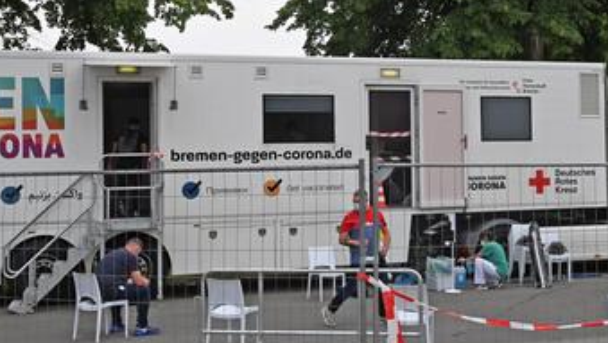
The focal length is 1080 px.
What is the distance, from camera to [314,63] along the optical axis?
48.8ft

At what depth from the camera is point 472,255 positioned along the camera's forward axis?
13.7 m

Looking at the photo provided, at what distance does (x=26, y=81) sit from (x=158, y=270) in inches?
116

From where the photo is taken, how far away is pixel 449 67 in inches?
608

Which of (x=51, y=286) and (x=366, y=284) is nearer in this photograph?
(x=366, y=284)

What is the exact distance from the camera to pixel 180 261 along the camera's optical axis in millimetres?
14110

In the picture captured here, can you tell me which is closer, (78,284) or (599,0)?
(78,284)

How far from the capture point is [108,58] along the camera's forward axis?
14052 mm

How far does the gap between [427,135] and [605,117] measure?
3.13 m

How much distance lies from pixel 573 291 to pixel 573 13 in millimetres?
11929

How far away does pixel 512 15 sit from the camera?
808 inches

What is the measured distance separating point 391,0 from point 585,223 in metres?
8.90

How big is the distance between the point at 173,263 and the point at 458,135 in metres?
4.42

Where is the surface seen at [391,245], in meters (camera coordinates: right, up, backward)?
(1.23, -1.03, -15.17)

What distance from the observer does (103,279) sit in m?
11.4

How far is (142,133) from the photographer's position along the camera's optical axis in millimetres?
15483

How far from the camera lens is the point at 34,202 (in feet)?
45.6

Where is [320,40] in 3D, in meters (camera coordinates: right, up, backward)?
(0.37, 2.98, -24.62)

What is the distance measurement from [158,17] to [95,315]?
845 centimetres

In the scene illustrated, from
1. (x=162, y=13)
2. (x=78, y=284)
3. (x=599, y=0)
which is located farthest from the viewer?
(x=599, y=0)

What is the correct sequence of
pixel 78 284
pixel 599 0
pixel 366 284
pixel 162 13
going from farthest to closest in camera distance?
pixel 599 0, pixel 162 13, pixel 78 284, pixel 366 284

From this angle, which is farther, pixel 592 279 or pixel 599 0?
pixel 599 0

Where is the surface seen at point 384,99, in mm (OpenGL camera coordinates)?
(1140, 1012, -15253)
